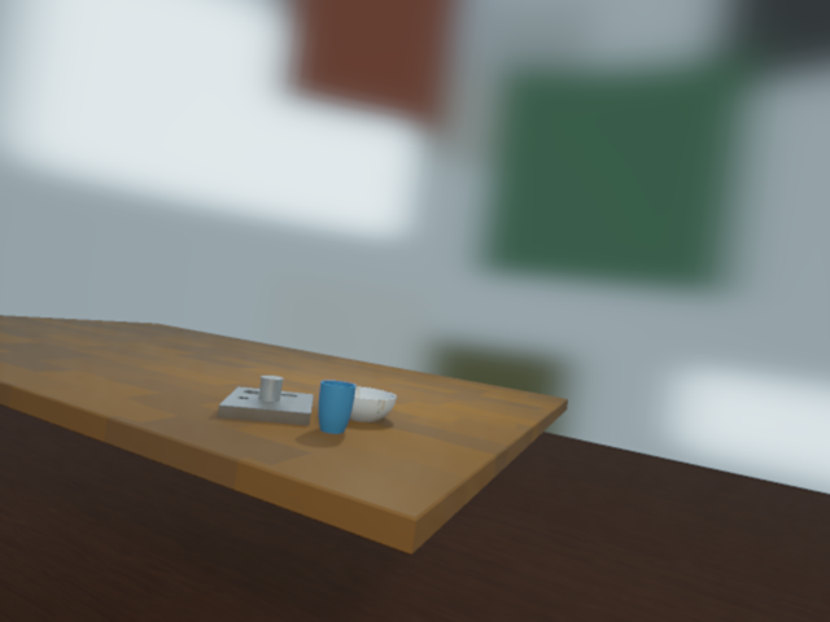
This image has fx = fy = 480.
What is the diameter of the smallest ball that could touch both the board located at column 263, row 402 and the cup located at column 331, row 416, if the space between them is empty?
~13 millimetres.
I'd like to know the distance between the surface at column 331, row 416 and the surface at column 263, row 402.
~116 millimetres.
